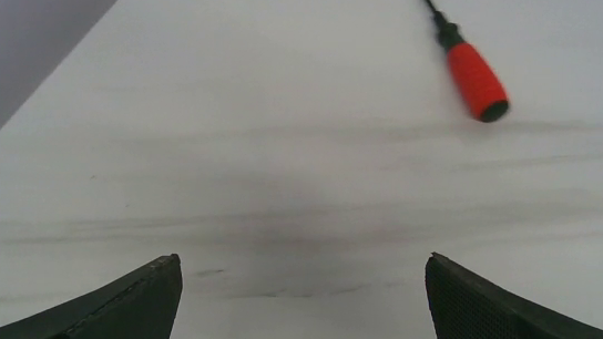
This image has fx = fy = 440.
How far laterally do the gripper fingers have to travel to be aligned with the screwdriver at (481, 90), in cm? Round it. right 12 centimeters
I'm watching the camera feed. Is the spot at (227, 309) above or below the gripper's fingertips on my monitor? below
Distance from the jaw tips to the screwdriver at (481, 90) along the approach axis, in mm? 148 millimeters
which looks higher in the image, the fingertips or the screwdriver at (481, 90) the screwdriver at (481, 90)
